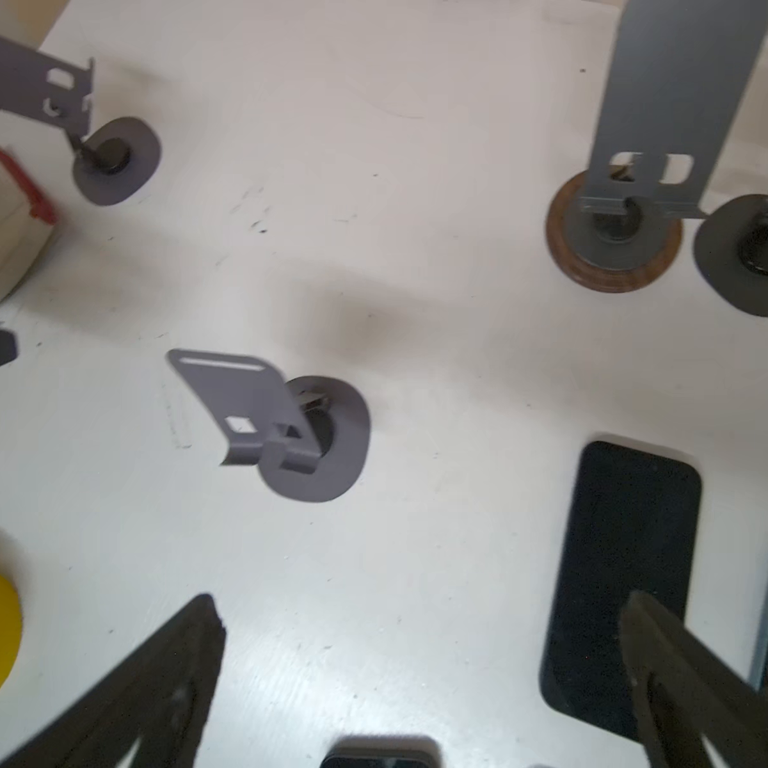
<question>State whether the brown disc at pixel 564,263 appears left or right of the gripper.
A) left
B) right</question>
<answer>B)</answer>
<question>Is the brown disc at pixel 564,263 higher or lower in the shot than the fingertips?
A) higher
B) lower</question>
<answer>A)</answer>
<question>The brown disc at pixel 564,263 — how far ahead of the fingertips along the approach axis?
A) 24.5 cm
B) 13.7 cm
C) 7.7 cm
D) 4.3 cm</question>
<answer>A)</answer>
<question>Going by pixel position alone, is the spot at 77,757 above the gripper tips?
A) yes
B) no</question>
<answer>B)</answer>
